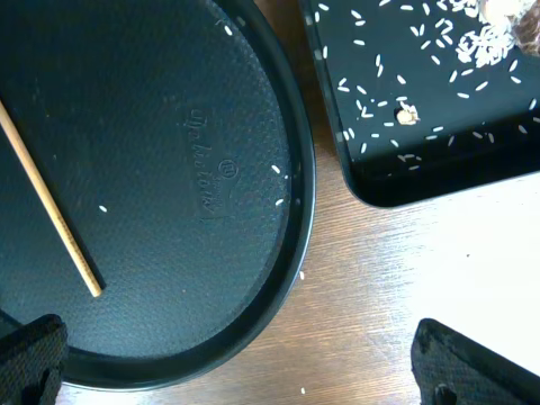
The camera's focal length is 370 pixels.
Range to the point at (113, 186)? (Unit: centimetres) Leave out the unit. 27.2
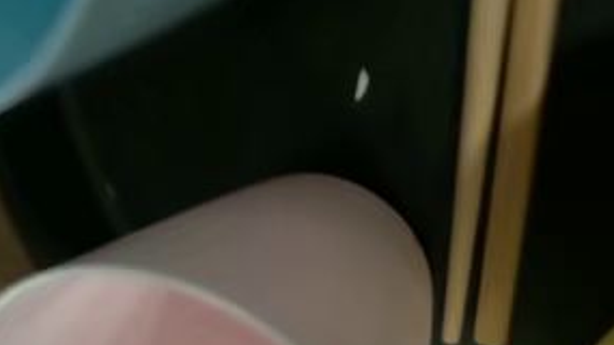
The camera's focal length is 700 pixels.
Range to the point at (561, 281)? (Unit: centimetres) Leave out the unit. 15.8
